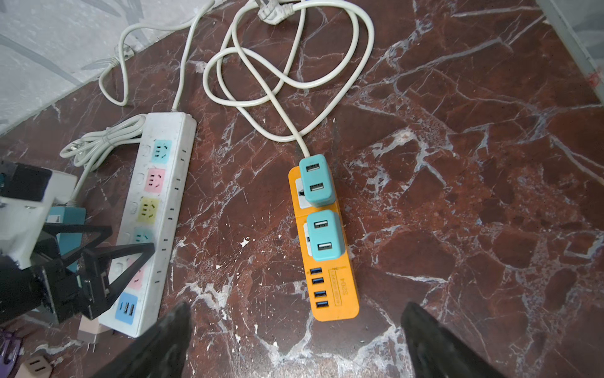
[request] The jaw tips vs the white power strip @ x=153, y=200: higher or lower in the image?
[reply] Lower
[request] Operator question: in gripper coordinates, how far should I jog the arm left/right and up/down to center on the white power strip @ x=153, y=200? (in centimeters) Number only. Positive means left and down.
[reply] [20.0, 6.4]
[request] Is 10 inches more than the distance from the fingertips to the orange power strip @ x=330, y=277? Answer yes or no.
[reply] Yes
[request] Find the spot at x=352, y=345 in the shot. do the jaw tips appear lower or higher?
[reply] Higher
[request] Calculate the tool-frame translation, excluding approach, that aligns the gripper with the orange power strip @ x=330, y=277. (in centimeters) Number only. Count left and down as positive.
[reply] [-4.1, 9.0]
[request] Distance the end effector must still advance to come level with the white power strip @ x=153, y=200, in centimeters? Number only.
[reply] 21.2
